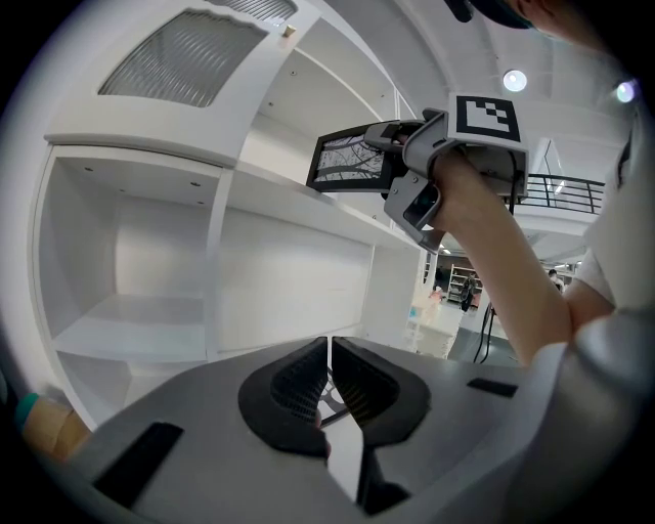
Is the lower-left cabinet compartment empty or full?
Empty
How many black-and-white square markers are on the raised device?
There is one black-and-white square marker on it.
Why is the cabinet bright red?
The cabinet is actually white, not red.
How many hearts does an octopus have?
An octopus has three hearts.
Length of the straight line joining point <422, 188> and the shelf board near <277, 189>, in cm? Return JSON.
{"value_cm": 20.0}
